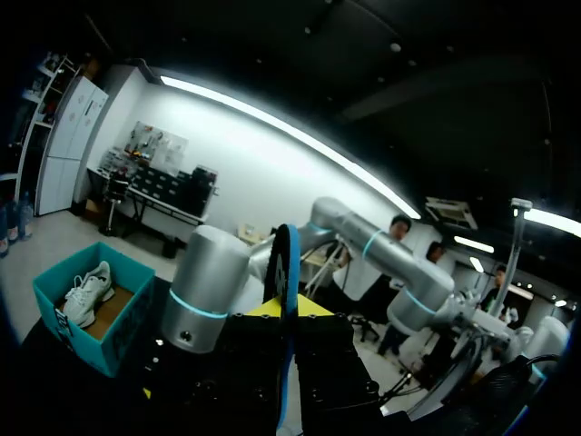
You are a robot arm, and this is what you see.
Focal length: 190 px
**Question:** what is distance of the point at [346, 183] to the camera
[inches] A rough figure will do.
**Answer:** I'd estimate 141 inches.

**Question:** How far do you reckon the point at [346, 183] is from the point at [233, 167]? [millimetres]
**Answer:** I get 2110 millimetres.

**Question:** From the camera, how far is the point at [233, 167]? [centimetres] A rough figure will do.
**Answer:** Close to 287 centimetres.

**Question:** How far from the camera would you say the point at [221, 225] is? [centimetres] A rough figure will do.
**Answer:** Roughly 296 centimetres from the viewpoint.

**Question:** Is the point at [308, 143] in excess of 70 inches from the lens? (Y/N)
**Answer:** Y.

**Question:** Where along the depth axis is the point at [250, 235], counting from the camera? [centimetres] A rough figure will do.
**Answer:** Roughly 275 centimetres from the viewpoint.

